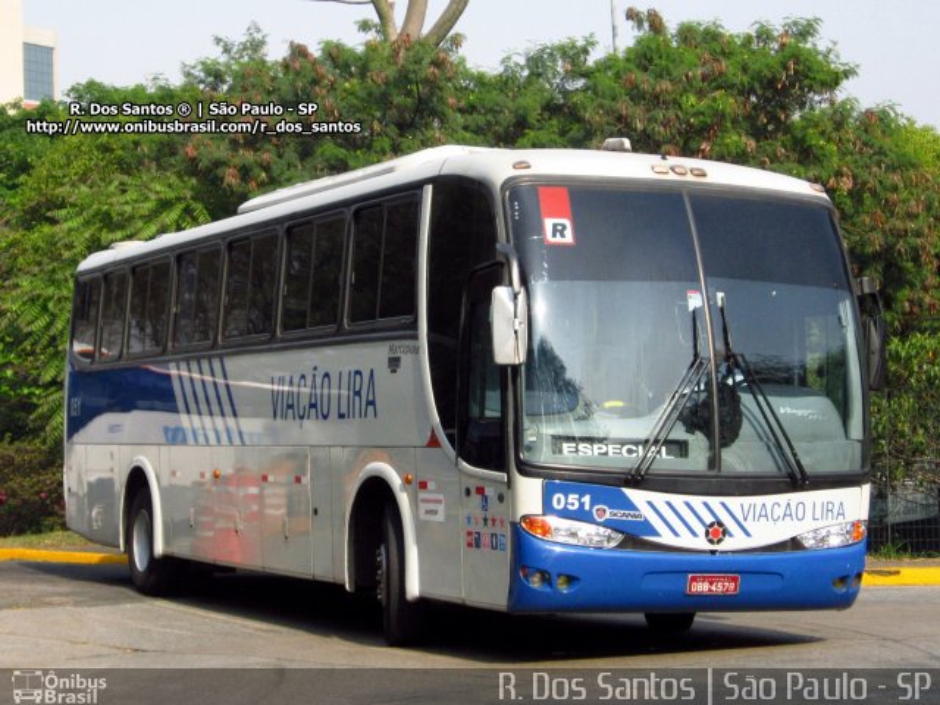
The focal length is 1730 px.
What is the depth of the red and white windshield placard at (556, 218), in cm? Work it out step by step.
Opposite edges: (552, 186), (560, 244)
Physical size ≈ 38.8 cm
Size in the image = sqrt((560 - 552)^2 + (244 - 186)^2) = 59 px
Distance from the camera = focal length * physical size / size in the image = 1730 * 38.8 / 59 = 1137.7 cm
